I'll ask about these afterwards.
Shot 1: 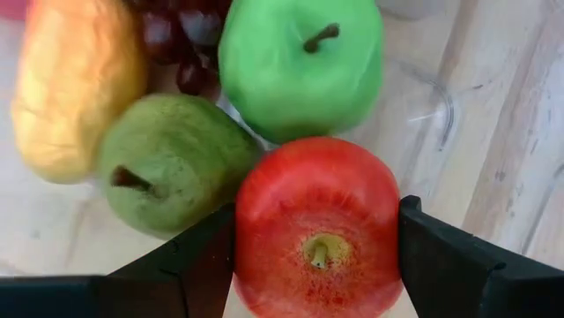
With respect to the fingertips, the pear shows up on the left side of the frame.
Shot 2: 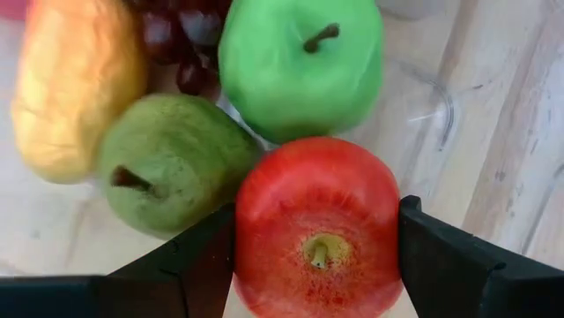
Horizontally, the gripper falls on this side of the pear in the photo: right
